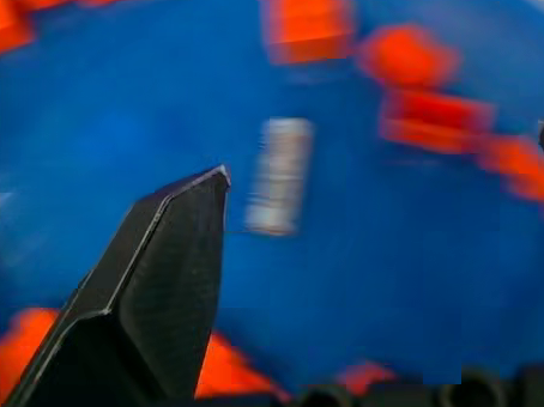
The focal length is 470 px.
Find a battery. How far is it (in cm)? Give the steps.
Location: (279, 175)
Edges: (269, 235), (291, 117)
Size in the image = sqrt((291 - 269)**2 + (235 - 117)**2) = 120 px
Physical size ~ 4.8 cm
Depth = focal length * physical size / size in the image = 470 * 4.8 / 120 = 18.8 cm
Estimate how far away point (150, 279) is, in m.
0.07
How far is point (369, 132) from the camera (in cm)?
19.2
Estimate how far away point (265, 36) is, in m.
0.21
